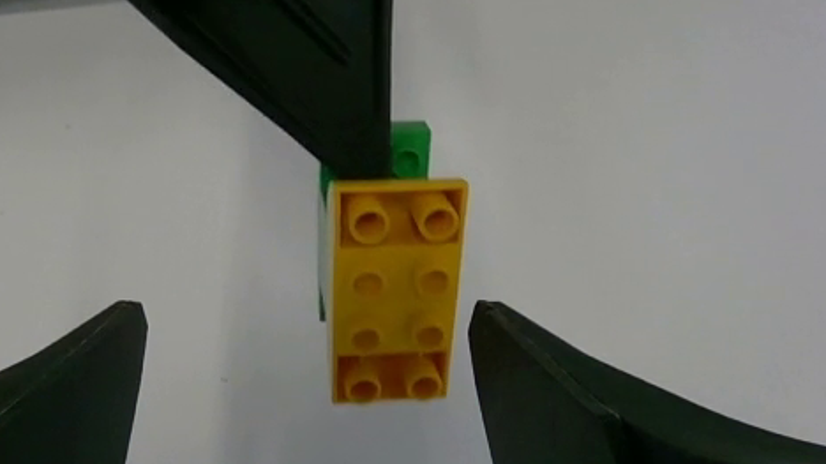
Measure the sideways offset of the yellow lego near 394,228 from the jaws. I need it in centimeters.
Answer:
right: 2.1
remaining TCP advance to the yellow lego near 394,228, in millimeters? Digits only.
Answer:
24
